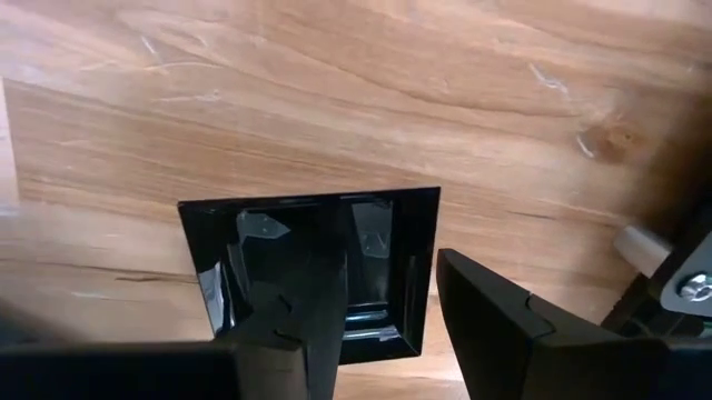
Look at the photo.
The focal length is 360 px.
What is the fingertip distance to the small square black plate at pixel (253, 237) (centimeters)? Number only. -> 4.4
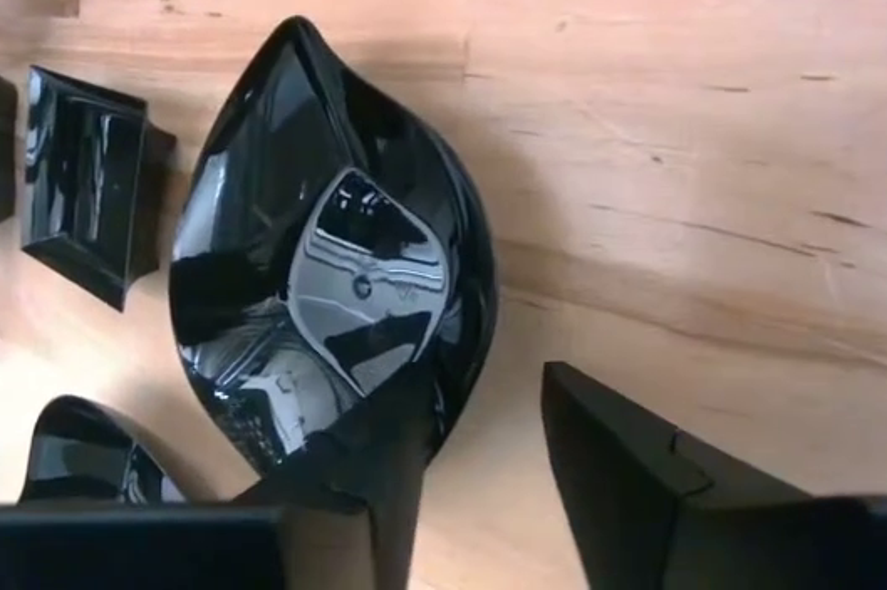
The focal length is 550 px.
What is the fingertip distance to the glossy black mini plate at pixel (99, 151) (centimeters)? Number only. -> 13.7
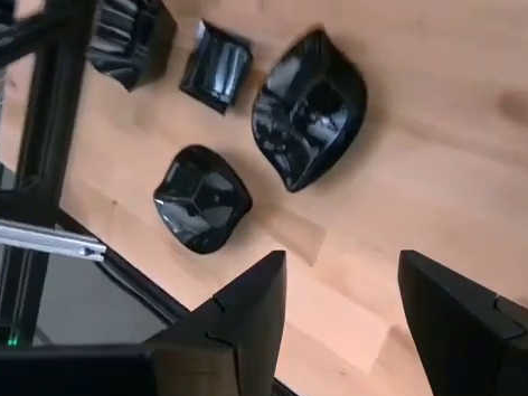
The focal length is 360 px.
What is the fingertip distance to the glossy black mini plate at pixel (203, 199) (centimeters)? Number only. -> 21.3
